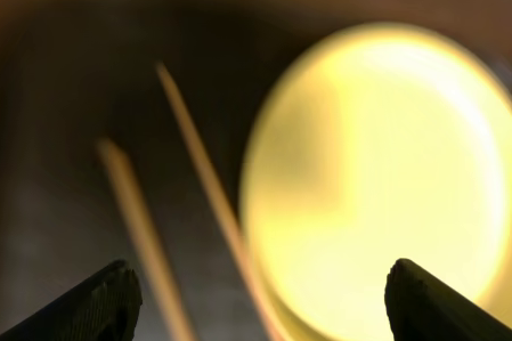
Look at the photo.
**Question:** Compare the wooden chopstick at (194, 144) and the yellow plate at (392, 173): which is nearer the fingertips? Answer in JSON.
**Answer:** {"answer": "wooden chopstick"}

